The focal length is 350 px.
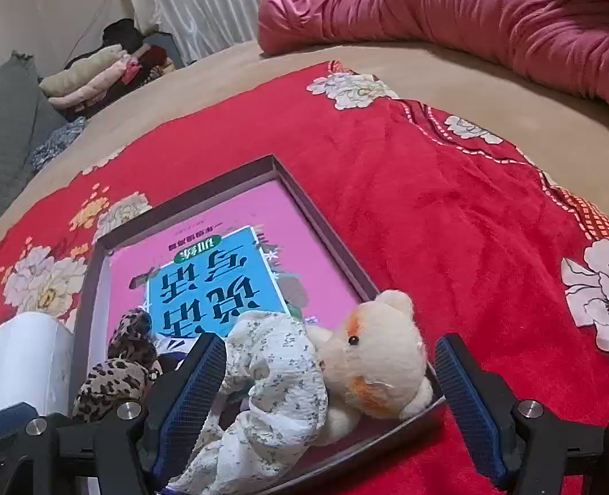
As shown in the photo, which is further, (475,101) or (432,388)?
(475,101)

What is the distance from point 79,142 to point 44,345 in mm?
1181

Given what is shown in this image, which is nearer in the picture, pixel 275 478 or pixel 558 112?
pixel 275 478

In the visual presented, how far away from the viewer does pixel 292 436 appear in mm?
130

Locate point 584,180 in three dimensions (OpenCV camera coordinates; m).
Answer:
(0.252, -0.061, 0.241)

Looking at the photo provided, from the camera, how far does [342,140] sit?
408 millimetres

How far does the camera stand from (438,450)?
0.14 m

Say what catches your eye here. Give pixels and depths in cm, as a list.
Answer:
- small cream teddy bear [373,363]: 14.0 cm
- white floral scrunchie [271,396]: 14.1 cm
- rolled pink quilt [539,18]: 32.2 cm

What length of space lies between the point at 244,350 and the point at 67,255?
0.42m

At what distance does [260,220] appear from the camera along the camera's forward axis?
328 millimetres

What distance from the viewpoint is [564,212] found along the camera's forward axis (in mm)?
219

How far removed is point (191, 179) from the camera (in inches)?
18.29

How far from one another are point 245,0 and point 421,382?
2916 mm

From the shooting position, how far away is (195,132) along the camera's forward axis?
58.5 centimetres

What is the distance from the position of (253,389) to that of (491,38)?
1.976 ft

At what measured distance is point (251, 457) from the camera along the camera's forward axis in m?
0.14

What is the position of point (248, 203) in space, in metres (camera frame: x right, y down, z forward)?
(-0.057, -0.045, 0.357)
